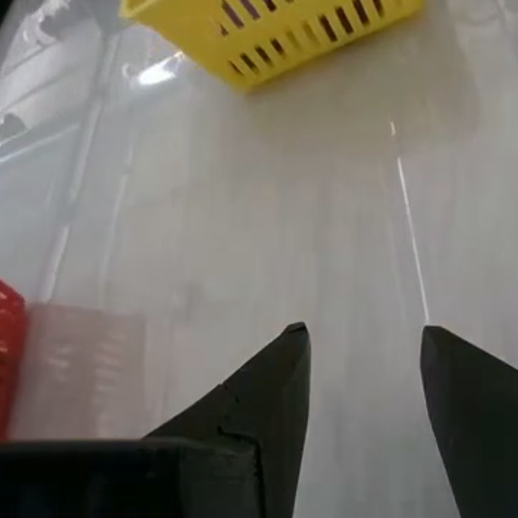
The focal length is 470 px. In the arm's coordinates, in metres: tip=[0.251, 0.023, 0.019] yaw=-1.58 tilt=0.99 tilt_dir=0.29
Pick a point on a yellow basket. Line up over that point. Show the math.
Yellow basket: pixel (249, 38)
Where the gripper would land: (413, 392)
Offset right in the picture: about -0.054 m
Offset up in the picture: about 0.171 m
Picture right, in the arm's axes = (cos(yaw), sin(yaw)) = (cos(-1.58), sin(-1.58)) = (-0.009, -1.000)
Picture up, in the arm's axes = (-sin(yaw), cos(yaw)) = (1.000, -0.009)
Move = offset right * picture right + offset up * picture up = -0.054 * (-0.009, -1.000) + 0.171 * (1.000, -0.009) = (0.171, 0.052) m
New position = tip + move = (0.251, 0.023) + (0.171, 0.052) = (0.422, 0.075) m
Length of the move = sqrt(0.171^2 + 0.052^2) = 0.179 m
Lined up before the move (within 0.02 m)? 0.179 >= 0.02, so no
